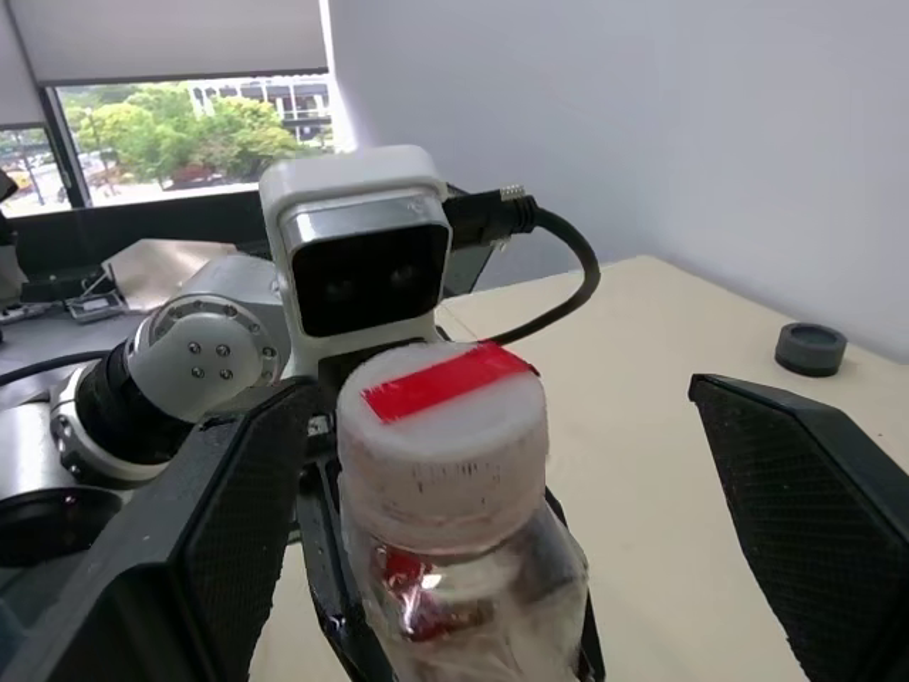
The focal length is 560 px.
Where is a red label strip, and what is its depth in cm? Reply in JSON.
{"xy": [405, 397], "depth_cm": 9.7}
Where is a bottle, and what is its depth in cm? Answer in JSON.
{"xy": [421, 526], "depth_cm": 9.3}
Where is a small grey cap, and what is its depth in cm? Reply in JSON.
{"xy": [810, 348], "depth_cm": 56.0}
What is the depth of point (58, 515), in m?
0.25
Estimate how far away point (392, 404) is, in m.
0.10
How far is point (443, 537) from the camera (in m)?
0.09
